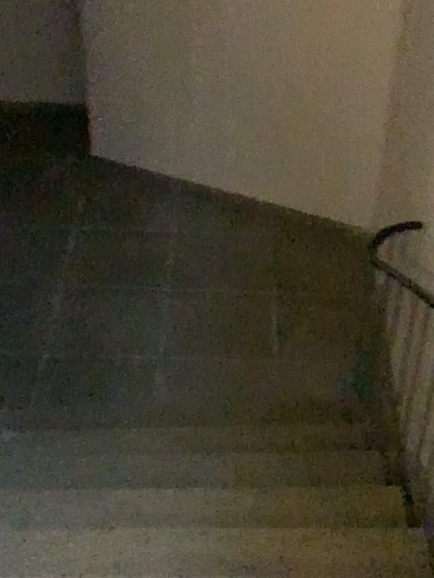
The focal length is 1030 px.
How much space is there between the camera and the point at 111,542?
337 centimetres

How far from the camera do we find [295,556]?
3.26m

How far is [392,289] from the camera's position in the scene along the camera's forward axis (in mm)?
4511

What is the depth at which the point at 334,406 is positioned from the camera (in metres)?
5.01

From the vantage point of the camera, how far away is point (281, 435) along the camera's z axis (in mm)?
4526

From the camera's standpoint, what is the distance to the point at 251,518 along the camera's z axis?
11.6 feet
